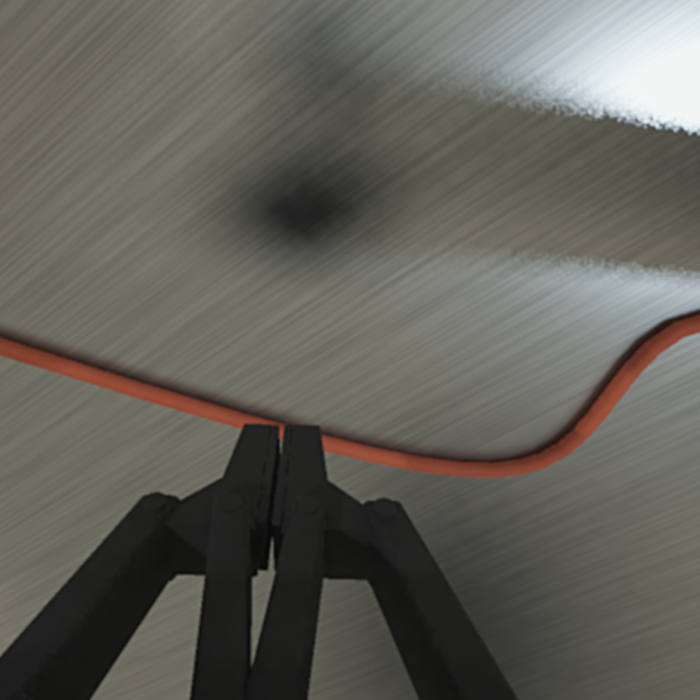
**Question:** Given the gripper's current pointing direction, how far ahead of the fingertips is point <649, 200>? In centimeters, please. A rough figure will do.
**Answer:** approx. 7 centimeters

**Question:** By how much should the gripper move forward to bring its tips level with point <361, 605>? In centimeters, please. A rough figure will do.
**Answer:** approx. 7 centimeters

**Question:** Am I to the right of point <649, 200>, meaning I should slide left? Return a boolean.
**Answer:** false

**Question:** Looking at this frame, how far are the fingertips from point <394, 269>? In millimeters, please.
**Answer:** approx. 84 millimeters

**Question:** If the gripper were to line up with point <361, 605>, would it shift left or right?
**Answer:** right

